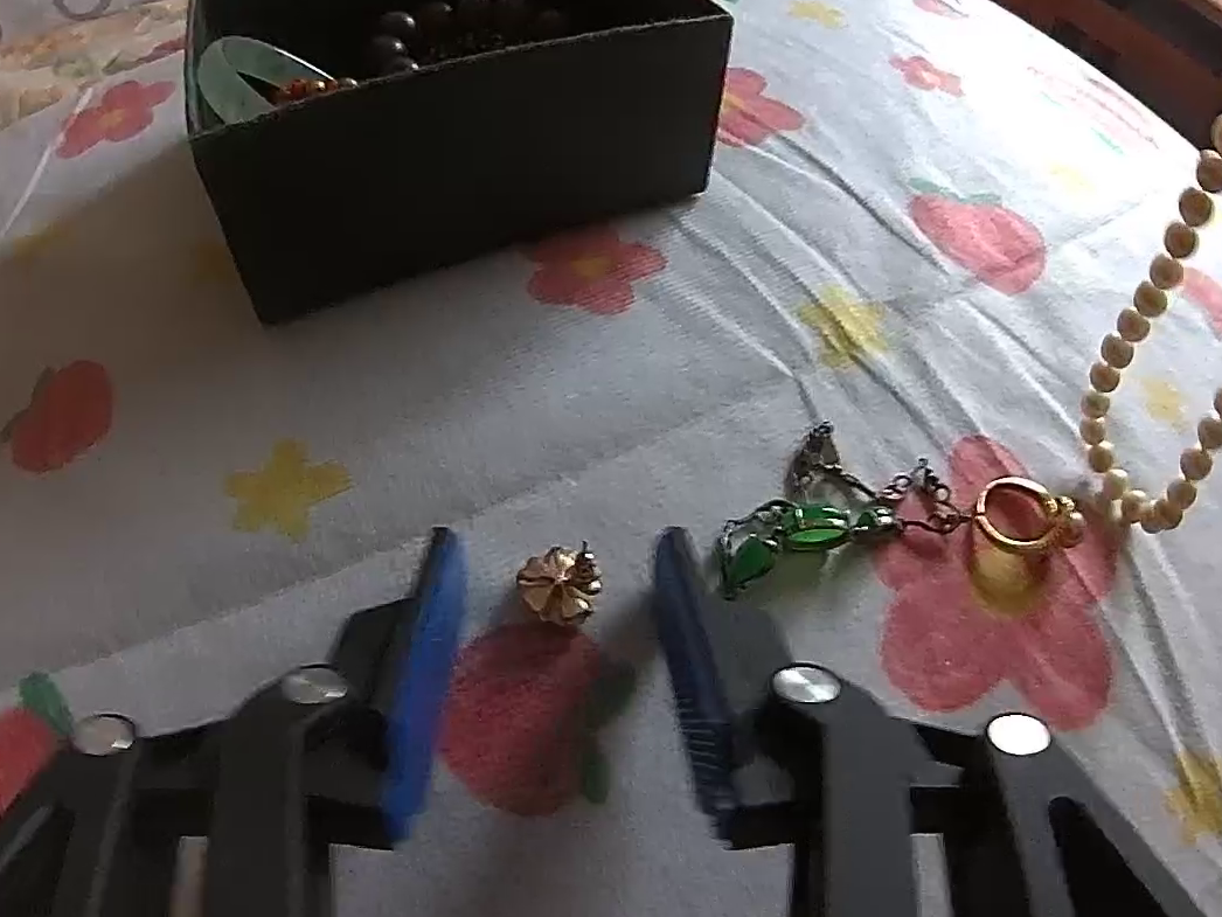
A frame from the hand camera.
* **straight-line distance the black box at (446, 91) to the bed at (446, 395) (cm):** 6.4
* **which nearer the gold earring at (560, 588) or the bed at (446, 395):** gold earring
* **the gold earring at (560, 588) width (real) (cm):** 1.5
* **camera-to-black box at (446, 91) distance (cm):** 13.9
